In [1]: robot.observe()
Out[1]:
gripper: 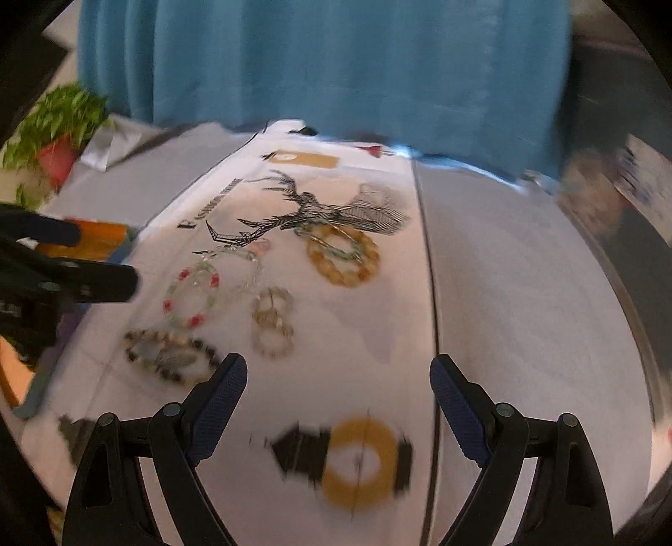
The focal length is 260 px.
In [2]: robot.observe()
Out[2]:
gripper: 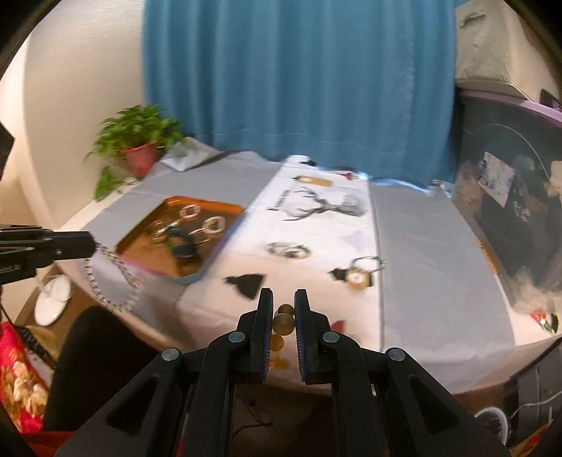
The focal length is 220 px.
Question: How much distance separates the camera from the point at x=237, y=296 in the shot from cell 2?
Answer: 32.7 centimeters

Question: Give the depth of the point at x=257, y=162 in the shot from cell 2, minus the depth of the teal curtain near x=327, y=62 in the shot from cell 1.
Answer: 47.4 centimeters

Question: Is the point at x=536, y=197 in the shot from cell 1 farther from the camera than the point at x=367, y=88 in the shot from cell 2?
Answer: no

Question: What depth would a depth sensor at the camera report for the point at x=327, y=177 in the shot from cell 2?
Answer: 69.6 centimeters

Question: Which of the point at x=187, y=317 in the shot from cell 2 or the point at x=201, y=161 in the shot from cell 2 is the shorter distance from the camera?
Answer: the point at x=187, y=317 in the shot from cell 2

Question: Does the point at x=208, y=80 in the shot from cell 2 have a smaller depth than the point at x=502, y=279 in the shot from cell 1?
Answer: no

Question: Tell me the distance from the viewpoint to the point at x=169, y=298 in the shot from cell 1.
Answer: 17.8 centimeters

